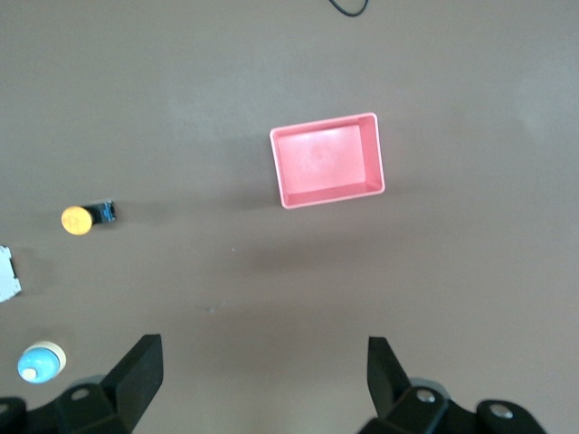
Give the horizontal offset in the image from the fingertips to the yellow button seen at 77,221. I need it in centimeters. left: 27.3 centimeters
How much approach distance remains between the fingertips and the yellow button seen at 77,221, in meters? 0.308 meters
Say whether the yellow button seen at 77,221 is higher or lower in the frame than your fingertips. higher
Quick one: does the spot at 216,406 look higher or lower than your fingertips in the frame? lower
